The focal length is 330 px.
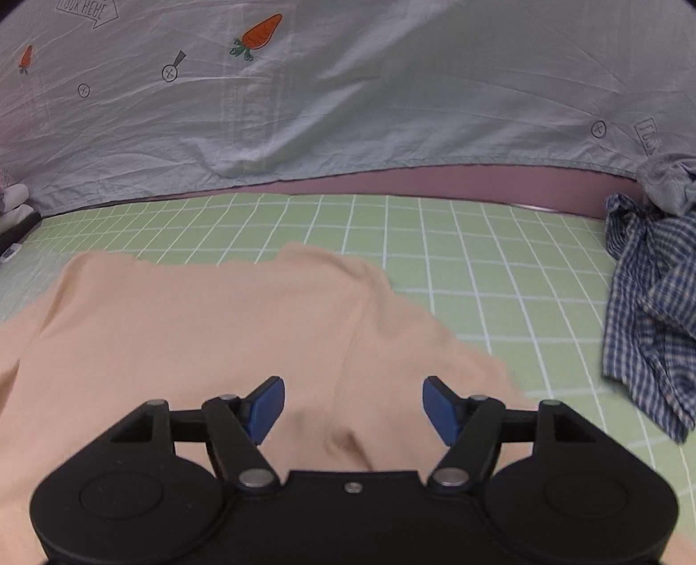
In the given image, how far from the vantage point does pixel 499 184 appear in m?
0.373

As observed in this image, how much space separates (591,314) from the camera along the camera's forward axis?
8.96 inches

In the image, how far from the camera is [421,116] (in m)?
0.351

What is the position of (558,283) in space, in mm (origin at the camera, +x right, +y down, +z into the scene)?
(192, -1, 259)

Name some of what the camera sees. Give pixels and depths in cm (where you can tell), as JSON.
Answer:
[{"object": "crumpled blue checked shirt", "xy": [652, 312]}, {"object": "pale carrot-print sheet", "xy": [349, 89], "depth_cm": 33.2}]

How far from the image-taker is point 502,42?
0.270m

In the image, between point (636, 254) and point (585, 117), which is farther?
point (585, 117)

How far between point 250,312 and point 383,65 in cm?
29.4

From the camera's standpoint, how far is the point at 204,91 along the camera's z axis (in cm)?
34.2

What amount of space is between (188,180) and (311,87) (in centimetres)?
21.3

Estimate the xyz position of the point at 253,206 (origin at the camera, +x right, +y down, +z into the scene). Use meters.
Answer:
(-0.112, -0.091, 0.379)

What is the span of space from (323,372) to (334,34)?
33.7cm

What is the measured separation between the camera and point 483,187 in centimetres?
37.7

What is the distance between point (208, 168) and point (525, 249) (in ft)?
1.313

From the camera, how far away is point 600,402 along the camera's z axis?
0.540ft

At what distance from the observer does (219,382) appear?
194 mm

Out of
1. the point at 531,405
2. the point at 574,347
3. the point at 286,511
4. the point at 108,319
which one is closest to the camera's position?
the point at 286,511

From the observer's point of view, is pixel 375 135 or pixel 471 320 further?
pixel 375 135
